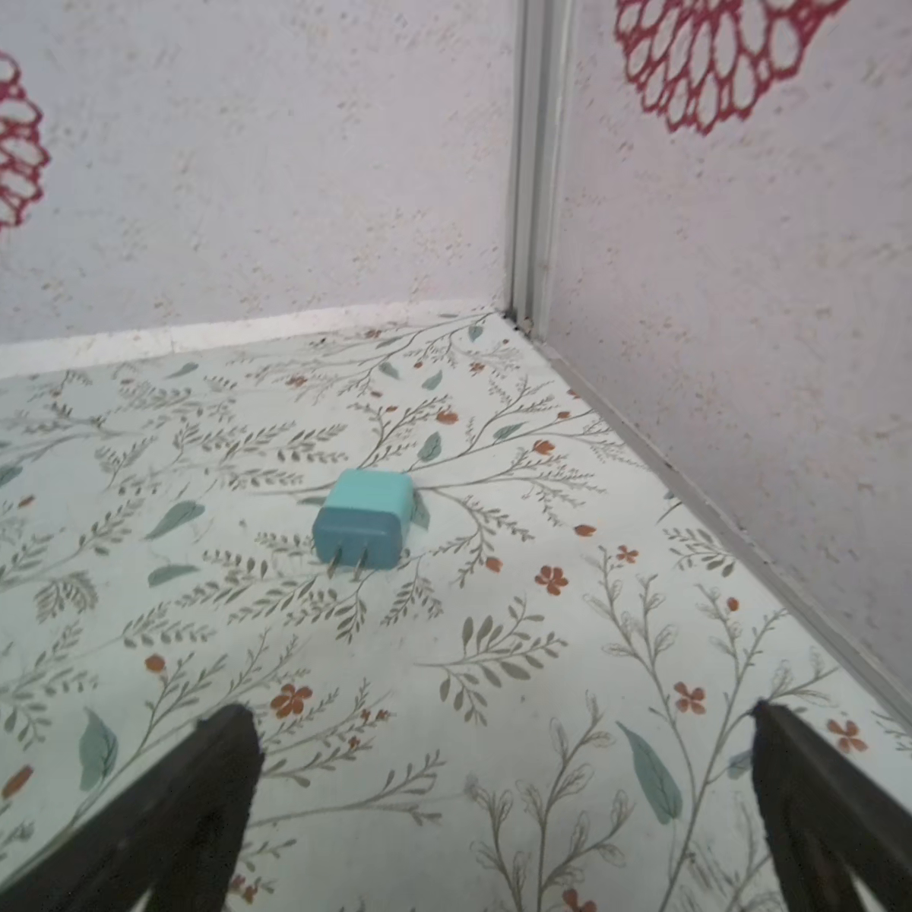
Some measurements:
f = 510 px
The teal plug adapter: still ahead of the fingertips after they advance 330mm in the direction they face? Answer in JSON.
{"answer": false}
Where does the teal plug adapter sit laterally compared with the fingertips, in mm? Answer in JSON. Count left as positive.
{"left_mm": 72}
